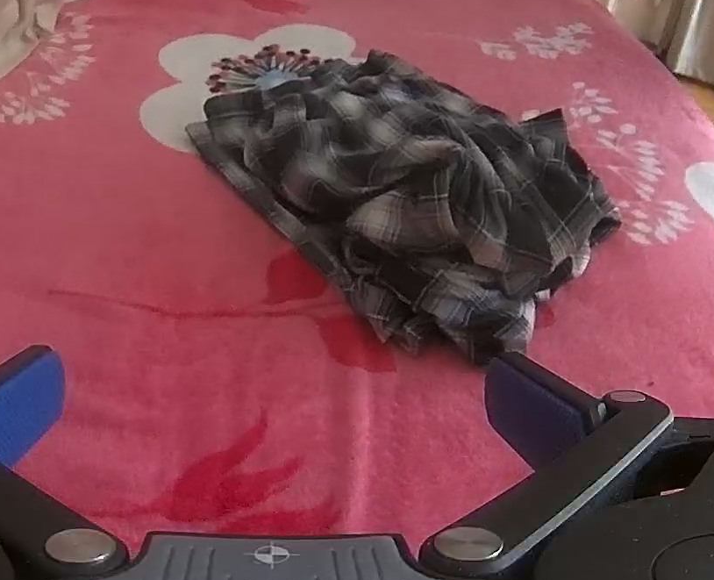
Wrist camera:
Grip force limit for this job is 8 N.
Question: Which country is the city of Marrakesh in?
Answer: Morocco

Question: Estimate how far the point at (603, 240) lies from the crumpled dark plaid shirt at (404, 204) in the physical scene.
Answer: 8.8 inches

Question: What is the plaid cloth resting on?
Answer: on the pink floral blanket

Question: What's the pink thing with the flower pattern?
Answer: It's a blanket or bedspread.

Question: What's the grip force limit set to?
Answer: The grip force limit is 8 N.

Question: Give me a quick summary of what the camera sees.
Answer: A crumpled dark plaid garment lies on a pink floral bedspread, with an open gripper with blue pads in the foreground.

